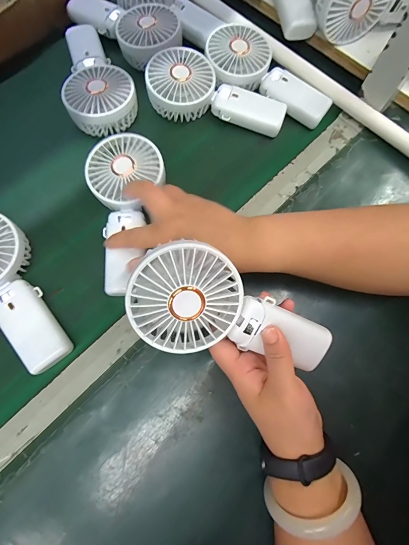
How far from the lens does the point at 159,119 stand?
404mm

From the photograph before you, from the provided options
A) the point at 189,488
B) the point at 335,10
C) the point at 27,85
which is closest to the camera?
the point at 189,488

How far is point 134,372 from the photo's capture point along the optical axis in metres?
0.30

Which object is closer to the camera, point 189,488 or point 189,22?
point 189,488

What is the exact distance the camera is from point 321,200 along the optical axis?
14.32 inches

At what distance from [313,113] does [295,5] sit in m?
0.15

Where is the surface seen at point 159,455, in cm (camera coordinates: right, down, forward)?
(-4.3, 17.4, 28.6)

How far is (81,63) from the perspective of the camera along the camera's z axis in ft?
1.30

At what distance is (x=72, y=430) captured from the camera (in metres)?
0.29

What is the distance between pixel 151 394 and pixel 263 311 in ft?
0.47

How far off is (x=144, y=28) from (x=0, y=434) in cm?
50.4

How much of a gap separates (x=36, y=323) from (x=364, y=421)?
1.141ft

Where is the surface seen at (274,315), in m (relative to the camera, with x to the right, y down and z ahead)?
(0.060, 0.036, 0.256)

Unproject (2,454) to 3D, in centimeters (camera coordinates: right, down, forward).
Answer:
(-19.2, 17.3, 28.6)

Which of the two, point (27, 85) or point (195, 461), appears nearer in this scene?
point (195, 461)

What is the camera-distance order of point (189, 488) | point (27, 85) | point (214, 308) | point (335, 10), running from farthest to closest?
point (27, 85)
point (335, 10)
point (189, 488)
point (214, 308)

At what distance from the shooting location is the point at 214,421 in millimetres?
298

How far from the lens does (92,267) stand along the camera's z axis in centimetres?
34.8

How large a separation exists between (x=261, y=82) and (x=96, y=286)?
0.34 meters

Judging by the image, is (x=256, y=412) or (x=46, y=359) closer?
(x=256, y=412)

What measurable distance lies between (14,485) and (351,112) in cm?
55.8

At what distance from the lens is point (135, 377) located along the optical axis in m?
0.30

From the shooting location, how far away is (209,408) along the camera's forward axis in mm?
300
